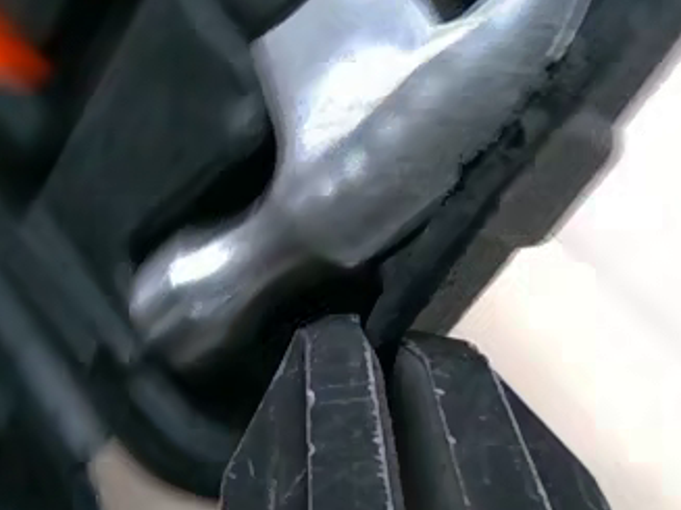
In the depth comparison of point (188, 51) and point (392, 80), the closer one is point (392, 80).
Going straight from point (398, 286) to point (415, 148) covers 2.0cm.
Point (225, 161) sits 11.7cm from the camera.
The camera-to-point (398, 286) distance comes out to 10.7cm.
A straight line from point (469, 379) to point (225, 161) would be 5.1cm long.
